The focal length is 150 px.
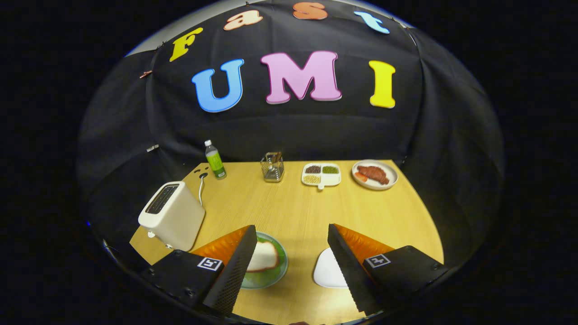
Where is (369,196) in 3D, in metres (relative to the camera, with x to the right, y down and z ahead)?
(0.272, 0.114, 0.476)

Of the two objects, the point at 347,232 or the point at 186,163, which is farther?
the point at 186,163

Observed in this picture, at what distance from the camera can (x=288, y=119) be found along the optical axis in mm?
689

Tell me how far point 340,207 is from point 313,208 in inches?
3.50

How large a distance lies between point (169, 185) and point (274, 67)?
704 millimetres

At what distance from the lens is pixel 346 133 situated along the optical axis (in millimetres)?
700

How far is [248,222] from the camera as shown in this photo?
425mm

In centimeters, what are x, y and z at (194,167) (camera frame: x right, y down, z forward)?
(-73.9, -0.7, 93.0)

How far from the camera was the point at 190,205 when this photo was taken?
1.210 ft

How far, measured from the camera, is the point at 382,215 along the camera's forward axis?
0.383m

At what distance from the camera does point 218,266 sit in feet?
0.196

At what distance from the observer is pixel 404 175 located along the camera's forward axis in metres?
0.794

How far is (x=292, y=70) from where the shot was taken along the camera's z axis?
0.536m

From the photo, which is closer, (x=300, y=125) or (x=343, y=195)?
(x=343, y=195)

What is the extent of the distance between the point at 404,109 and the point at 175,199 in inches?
42.44

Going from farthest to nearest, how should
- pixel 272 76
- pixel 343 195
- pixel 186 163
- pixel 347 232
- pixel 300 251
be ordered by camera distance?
1. pixel 186 163
2. pixel 272 76
3. pixel 343 195
4. pixel 300 251
5. pixel 347 232

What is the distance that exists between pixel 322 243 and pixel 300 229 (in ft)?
0.267

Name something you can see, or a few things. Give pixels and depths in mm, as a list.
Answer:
- toaster (172, 215): 274 mm
- bread slice (264, 256): 304 mm
- bench (289, 207): 476 mm
- green plate (270, 277): 246 mm
- white tray (327, 272): 247 mm
